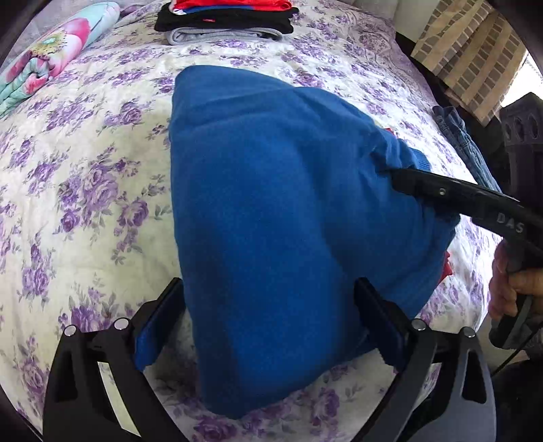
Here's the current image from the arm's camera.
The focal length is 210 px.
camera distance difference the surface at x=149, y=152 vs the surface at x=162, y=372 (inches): 2.2
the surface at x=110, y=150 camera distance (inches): 5.0
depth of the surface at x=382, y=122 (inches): 8.9
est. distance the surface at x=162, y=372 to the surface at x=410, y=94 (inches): 25.3
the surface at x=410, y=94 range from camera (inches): 14.2
